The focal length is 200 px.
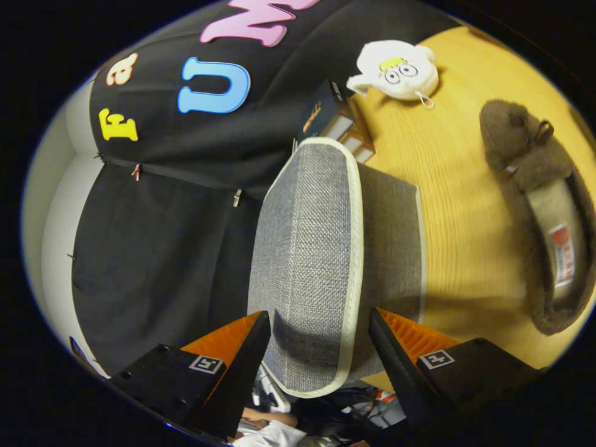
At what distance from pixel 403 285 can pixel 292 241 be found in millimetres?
135

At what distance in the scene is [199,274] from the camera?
0.995 meters

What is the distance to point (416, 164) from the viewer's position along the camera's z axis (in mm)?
270

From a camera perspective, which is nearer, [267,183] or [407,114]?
[407,114]

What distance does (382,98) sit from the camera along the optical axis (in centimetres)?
37.4

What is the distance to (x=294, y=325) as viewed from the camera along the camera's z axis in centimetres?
13.2

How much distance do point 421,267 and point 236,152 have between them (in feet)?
3.405

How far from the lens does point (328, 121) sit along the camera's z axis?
1.041 ft

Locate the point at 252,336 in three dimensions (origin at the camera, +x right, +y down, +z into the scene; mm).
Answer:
(-30, 78, 105)

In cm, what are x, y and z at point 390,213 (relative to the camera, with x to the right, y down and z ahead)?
(9.9, -1.3, 20.3)

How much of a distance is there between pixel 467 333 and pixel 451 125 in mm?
321

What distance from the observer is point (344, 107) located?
31.9 cm

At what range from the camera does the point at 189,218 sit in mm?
1083

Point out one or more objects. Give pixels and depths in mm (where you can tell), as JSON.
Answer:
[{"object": "white plush toy", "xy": [397, 69]}, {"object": "brown furry slipper", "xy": [545, 211]}, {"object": "wooden table", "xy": [452, 211], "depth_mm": 200}, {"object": "small dark carton", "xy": [328, 115], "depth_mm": 325}, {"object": "grey woven storage box", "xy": [315, 261], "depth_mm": 141}]

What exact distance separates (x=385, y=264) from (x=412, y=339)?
10.4 cm

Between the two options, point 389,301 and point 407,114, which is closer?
point 389,301

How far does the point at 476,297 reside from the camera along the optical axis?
0.449 feet
